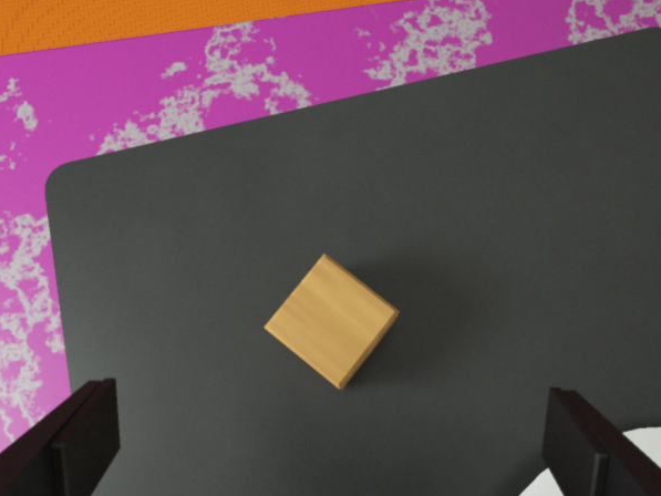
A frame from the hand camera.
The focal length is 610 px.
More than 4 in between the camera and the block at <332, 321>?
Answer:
Yes
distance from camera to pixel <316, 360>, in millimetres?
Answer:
210
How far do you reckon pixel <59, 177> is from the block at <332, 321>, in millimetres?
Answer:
140
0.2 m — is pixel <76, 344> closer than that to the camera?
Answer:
No
